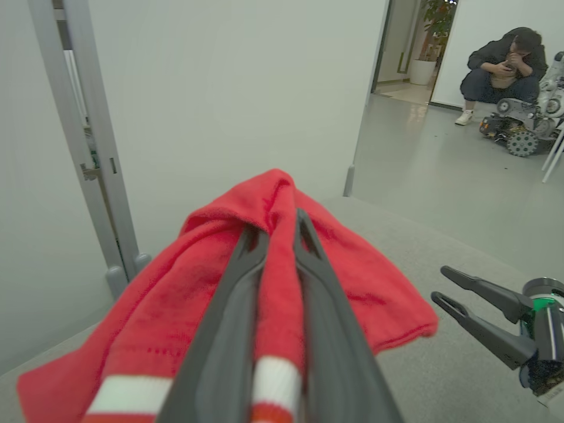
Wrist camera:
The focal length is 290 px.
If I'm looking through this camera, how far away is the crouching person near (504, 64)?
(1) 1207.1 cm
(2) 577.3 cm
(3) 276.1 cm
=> (3) 276.1 cm
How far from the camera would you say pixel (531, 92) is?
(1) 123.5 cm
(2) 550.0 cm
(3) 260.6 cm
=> (3) 260.6 cm
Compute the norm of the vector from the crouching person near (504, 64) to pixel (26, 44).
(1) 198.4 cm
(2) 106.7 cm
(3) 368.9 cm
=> (3) 368.9 cm
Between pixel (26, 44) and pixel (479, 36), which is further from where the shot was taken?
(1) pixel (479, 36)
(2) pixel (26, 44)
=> (1) pixel (479, 36)
